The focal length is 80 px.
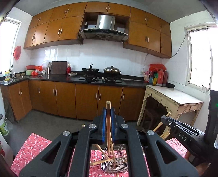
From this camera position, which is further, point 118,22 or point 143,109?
point 118,22

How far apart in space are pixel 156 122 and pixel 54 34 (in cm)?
237.0

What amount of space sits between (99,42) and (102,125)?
1.79 meters

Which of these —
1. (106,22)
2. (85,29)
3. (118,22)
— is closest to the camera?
(85,29)

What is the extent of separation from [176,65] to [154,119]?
122.4 centimetres

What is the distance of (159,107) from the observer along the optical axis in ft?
4.05

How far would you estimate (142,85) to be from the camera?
1.37m

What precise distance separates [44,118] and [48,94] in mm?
483

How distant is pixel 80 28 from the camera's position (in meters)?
1.14

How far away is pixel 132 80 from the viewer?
1645 mm

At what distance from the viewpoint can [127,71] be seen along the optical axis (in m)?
1.77

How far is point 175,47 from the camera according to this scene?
1.23 meters

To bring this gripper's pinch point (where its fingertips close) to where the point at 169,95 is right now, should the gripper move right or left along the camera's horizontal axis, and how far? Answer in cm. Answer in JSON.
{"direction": "right", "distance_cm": 68.7}

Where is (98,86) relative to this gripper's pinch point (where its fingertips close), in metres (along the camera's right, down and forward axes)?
(-0.154, -0.056, 1.107)

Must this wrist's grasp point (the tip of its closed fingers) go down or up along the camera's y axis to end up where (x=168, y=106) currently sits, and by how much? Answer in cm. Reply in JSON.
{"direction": "down", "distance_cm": 14.8}

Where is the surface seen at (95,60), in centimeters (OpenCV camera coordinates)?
(-26.8, -58.1, 165.0)

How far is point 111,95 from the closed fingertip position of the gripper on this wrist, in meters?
1.16

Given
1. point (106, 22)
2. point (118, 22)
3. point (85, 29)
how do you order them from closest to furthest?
point (85, 29) → point (106, 22) → point (118, 22)

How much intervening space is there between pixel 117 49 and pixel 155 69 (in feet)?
3.04

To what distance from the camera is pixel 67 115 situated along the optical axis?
1.33m

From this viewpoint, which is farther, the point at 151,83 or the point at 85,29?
the point at 151,83

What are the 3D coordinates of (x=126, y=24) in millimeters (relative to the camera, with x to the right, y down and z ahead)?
(367, -1342, 1352)

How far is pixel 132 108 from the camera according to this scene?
139.3cm

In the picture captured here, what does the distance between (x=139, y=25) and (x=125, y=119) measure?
5.885ft

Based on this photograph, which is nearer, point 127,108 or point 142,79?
point 127,108

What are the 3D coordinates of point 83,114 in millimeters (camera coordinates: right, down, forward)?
(-436, 437, 1343)

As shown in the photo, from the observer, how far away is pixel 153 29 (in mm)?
1221
